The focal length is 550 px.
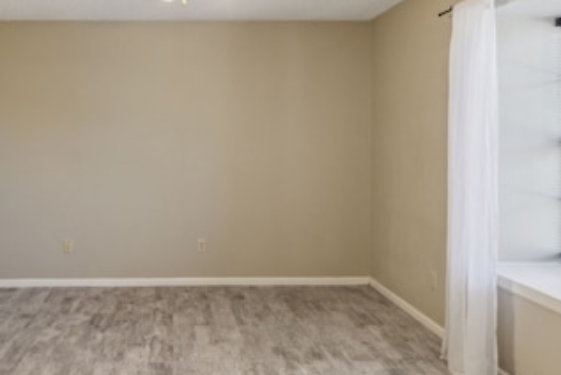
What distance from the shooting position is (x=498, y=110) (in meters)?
3.53

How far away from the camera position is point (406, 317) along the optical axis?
462cm

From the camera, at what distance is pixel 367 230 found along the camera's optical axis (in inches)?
218

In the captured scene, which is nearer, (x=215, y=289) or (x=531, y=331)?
(x=531, y=331)

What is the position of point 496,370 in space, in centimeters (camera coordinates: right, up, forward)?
(115, -99, 339)

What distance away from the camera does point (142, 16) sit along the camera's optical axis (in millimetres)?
4774

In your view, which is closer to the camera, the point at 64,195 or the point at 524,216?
the point at 524,216

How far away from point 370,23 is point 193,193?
2.35m

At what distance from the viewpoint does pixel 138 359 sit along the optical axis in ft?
11.4

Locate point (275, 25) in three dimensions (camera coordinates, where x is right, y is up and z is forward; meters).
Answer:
(-0.07, 1.56, 5.23)

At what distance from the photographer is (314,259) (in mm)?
5465

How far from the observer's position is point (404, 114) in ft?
15.5

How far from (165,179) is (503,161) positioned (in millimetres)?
2844

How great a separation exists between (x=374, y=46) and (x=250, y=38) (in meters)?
1.17

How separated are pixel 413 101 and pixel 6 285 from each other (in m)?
3.95

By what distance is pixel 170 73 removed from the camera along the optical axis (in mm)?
5049

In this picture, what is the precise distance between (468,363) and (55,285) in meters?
3.51

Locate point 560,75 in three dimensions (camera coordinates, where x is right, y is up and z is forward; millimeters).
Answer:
(1706, 721, 3735)

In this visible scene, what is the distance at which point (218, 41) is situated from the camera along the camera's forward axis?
511 cm

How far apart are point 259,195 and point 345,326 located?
154cm

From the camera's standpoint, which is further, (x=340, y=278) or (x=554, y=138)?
(x=340, y=278)
